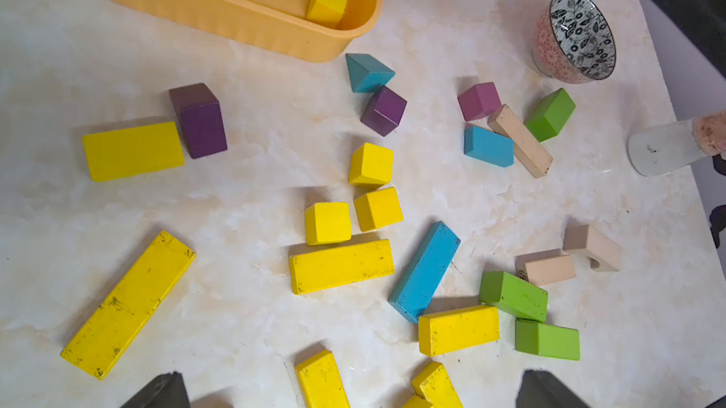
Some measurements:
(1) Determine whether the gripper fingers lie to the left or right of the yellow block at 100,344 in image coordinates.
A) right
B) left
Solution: A
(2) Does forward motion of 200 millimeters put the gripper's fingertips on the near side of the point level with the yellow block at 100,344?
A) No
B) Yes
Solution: A
